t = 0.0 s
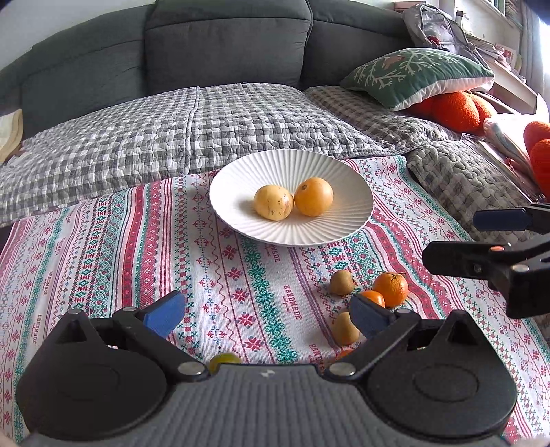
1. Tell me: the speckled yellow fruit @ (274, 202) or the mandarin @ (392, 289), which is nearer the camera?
the mandarin
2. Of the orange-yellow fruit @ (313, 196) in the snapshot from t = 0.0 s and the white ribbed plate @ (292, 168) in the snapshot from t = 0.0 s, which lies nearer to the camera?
the orange-yellow fruit
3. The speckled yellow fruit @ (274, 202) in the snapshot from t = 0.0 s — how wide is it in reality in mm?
48 mm
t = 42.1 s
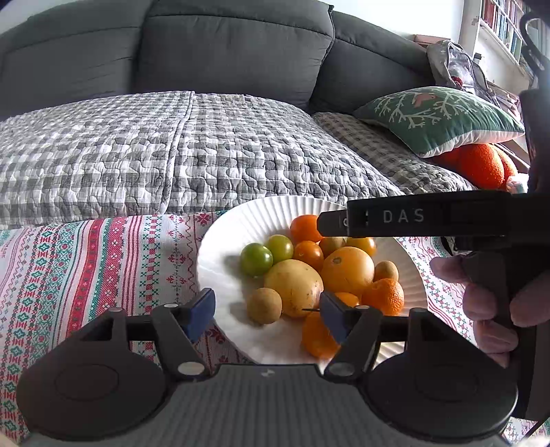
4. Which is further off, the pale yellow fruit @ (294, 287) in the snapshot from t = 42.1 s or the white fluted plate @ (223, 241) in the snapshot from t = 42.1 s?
the white fluted plate
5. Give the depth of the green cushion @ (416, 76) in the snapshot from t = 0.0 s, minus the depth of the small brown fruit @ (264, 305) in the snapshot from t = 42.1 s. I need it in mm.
265 mm
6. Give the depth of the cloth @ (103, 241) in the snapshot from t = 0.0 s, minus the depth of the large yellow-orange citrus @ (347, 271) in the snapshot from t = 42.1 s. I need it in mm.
92 mm
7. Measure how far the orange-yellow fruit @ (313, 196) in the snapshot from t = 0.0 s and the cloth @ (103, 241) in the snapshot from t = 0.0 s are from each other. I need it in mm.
288 mm
